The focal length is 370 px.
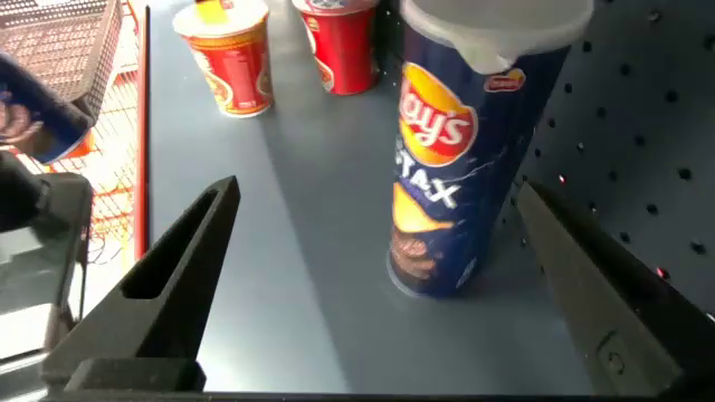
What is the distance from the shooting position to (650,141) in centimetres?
16.9

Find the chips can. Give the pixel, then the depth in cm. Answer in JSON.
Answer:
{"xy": [458, 168], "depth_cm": 17.6}

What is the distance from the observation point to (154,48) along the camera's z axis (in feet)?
1.865

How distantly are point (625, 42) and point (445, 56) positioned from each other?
0.094 metres

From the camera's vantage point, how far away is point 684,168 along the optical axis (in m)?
0.159

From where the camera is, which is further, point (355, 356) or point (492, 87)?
point (355, 356)

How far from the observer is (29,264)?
40.7 cm

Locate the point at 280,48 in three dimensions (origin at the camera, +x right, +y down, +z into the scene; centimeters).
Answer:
(-11.5, -22.9, 55.6)

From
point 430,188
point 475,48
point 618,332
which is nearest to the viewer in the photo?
point 618,332

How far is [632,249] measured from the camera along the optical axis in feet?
0.640

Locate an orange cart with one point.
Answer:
[111, 174]

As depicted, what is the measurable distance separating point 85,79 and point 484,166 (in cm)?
68.2

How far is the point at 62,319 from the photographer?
379 mm

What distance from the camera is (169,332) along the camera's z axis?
0.247ft

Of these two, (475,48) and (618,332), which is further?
(475,48)

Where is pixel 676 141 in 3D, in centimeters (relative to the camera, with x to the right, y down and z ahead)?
(13.9, -2.5, 15.9)

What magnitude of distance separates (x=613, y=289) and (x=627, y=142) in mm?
138

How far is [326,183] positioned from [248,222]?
87 mm

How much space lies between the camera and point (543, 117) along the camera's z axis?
23.0cm
